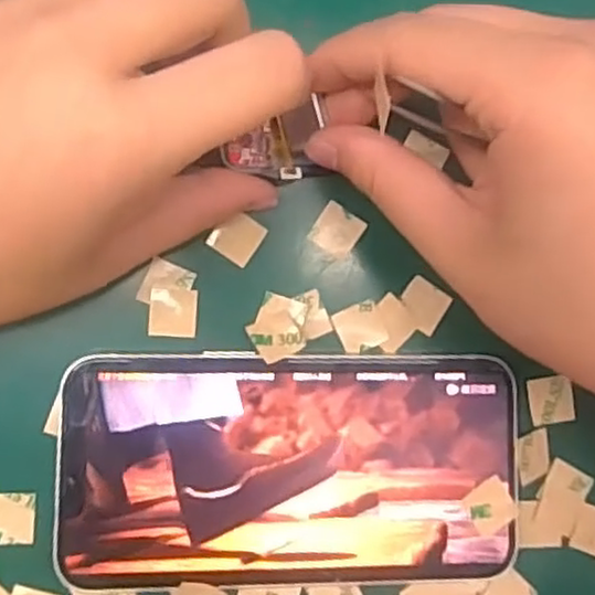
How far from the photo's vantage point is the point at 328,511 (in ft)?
0.809

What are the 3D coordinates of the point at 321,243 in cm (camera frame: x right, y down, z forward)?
(0.7, -1.9, 25.0)

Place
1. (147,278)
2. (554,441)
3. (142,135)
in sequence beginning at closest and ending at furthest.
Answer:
(142,135) → (147,278) → (554,441)

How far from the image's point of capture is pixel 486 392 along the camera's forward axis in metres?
0.253

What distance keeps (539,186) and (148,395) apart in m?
0.131

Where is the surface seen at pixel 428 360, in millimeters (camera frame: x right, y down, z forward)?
(42, 19, 251)

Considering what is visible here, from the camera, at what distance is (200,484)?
0.238 m

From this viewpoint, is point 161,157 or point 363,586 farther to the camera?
point 363,586

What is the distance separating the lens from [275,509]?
24.4 centimetres

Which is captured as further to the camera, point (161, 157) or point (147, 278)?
point (147, 278)

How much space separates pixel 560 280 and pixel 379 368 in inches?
3.07

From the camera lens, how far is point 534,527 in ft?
0.867

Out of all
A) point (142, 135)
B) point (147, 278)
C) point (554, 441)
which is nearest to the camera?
point (142, 135)

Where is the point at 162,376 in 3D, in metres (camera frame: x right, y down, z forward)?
(-0.043, 0.024, 0.236)

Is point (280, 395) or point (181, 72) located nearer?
point (181, 72)

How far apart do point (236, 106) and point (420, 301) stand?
0.108 m

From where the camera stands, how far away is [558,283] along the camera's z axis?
0.606ft

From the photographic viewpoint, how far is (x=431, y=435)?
25.1 cm

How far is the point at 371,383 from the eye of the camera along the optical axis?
247mm

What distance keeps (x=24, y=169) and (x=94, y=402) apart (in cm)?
9.2

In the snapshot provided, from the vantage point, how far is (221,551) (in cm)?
24.1

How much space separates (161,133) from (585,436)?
0.183m
